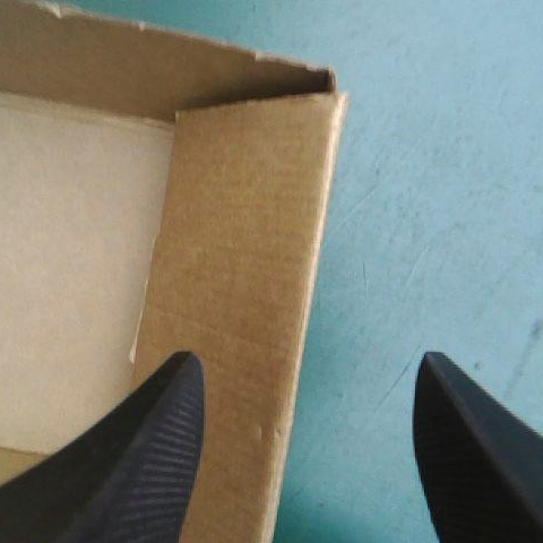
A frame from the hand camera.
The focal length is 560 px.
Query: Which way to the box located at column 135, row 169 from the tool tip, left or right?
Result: From what I can see, left.
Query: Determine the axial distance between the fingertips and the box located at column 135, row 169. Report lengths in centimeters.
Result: 17.1 centimeters along the approach axis.
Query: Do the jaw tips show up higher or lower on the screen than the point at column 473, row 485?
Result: The jaw tips are higher in the image.
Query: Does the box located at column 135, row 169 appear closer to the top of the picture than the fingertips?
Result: Yes.
